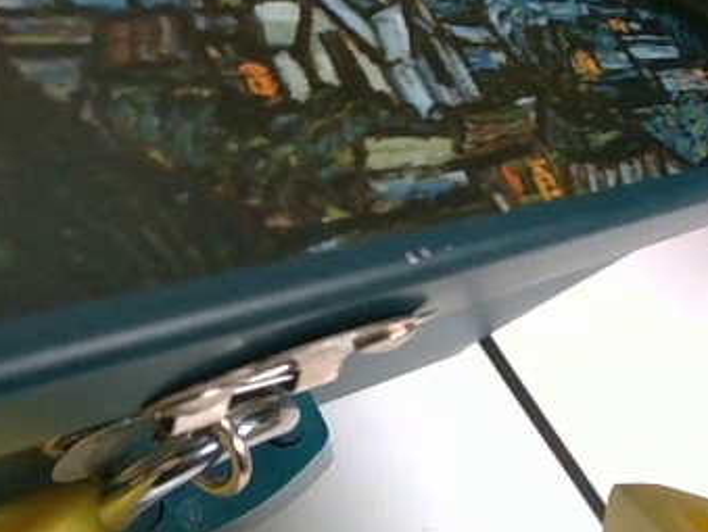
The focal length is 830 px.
what's the real distance the swirl-painted box at pixel (230, 32) to the padlock at pixel (201, 451)
Roughly is fine. Spell it out.

four centimetres

What's the depth to the padlock at pixel (201, 451)? Roughly is fine. Spell it out.

eight centimetres

Need depth of the swirl-painted box at pixel (230, 32) from the camera. Roughly is fine. Spell it out.

six centimetres

Depth reading at the spot at (569, 23)? Roughly is fine. Spell it out.

eight centimetres

What's the distance to the spot at (193, 226) from the camera position? Roughly is fine. Spell it out.

five centimetres

